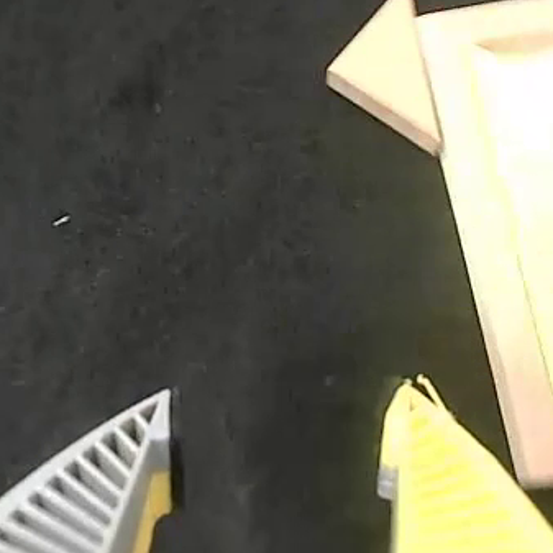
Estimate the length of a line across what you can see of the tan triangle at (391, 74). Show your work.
True size ≈ 2.5 cm
Edge pixels: (329, 86), (426, 68)
Size in pixels = √((426 − 329)² + (86 − 68)²) = 99 px
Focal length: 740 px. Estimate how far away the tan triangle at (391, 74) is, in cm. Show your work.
Distance = focal length × true size / size in pixels = 740 × 2.5 / 99 = 18.7 cm
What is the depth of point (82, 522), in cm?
9.8
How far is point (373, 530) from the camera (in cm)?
16.8
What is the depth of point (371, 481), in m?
0.170
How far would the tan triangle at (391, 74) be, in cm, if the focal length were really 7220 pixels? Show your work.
Distance = focal length × true size / size in pixels = 7220 × 2.5 / 99 = 182.3 cm
